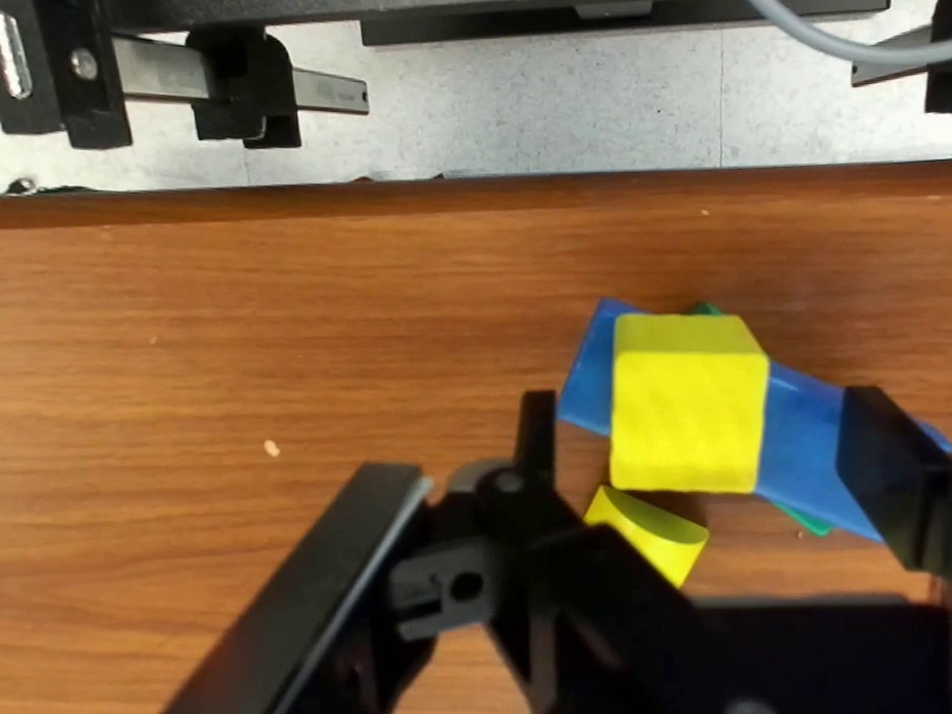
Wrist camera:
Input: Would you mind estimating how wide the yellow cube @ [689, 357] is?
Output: 3.1 cm
